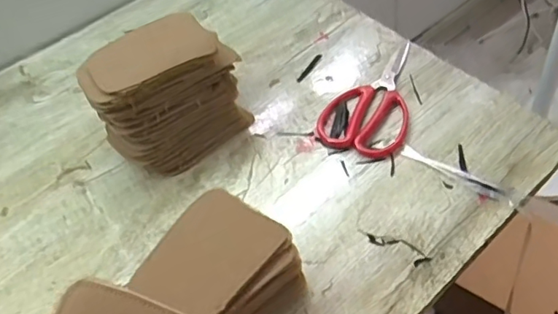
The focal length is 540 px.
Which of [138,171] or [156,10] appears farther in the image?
[156,10]

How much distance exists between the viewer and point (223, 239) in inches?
18.42

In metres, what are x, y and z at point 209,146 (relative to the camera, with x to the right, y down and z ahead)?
(-0.074, -0.012, 0.620)

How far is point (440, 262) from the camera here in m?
0.489

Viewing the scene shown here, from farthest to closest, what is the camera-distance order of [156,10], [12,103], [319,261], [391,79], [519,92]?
[519,92] > [156,10] > [12,103] > [391,79] > [319,261]

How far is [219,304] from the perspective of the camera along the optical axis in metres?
0.431

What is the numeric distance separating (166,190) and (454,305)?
0.613 meters

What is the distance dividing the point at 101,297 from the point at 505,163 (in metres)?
0.404

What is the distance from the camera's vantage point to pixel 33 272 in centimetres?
56.0

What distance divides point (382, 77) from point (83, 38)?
423 mm

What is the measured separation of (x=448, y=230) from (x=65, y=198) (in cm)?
40.1

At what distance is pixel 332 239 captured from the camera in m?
0.527

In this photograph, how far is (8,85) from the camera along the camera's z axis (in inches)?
29.85

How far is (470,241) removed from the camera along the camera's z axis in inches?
19.57

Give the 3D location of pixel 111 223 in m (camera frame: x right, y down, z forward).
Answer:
(-0.167, 0.067, 0.582)

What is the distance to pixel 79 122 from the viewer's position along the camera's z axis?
68.8 cm

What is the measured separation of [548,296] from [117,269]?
0.704m

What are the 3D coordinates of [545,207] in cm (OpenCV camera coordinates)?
(50.4, 9.5, 97.2)

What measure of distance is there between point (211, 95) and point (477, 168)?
291 millimetres

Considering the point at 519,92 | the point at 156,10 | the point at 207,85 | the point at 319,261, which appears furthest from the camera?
the point at 519,92

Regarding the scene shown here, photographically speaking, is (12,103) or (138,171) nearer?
(138,171)

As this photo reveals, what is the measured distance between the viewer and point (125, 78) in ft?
1.818
